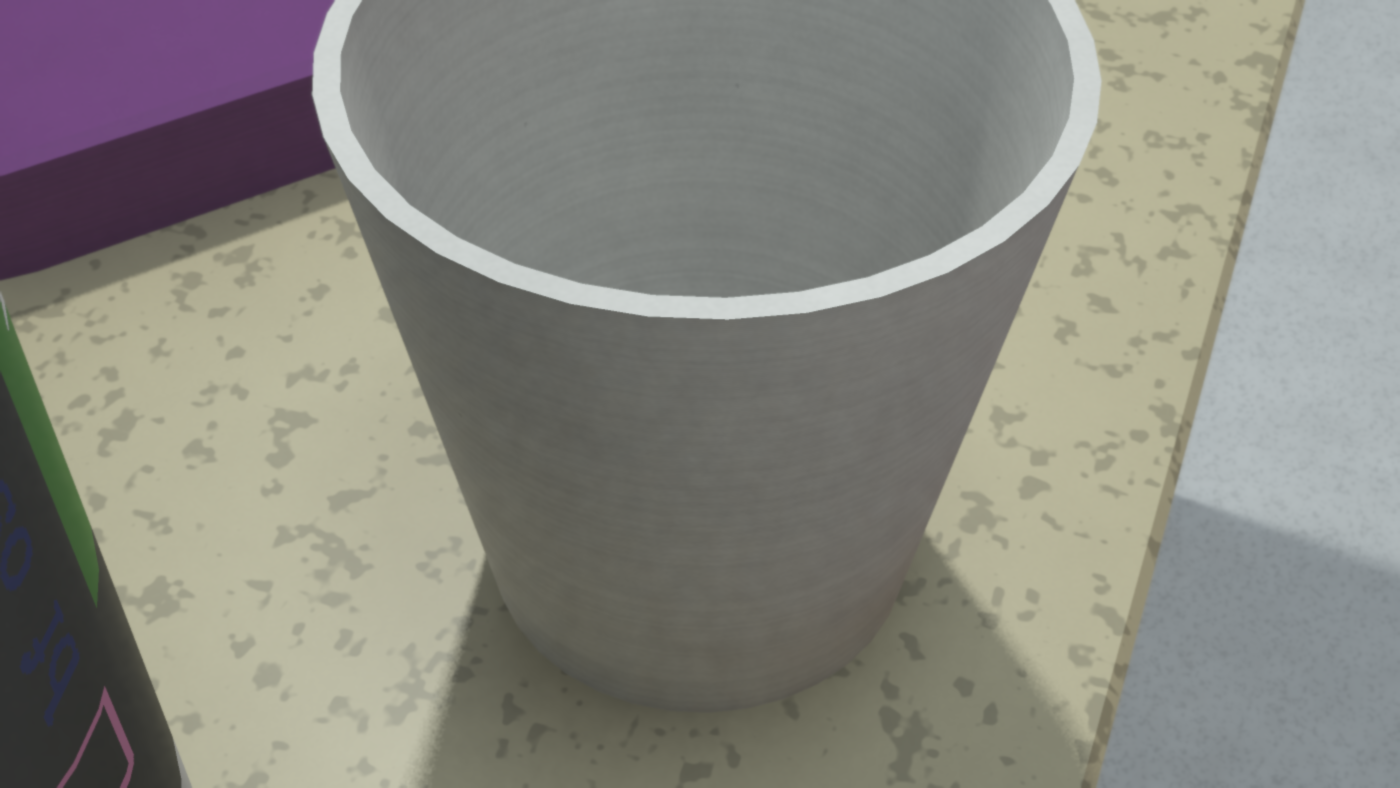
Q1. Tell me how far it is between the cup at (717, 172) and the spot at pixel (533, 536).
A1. around 6.8 centimeters

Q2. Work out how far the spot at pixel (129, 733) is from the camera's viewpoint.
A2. around 13.7 centimeters

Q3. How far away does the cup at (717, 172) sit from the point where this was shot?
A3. around 25.7 centimeters

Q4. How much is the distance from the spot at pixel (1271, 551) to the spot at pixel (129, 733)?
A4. around 125.9 centimeters

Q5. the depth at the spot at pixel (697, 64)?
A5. around 24.6 centimeters

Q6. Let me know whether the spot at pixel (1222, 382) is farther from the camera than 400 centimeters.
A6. no

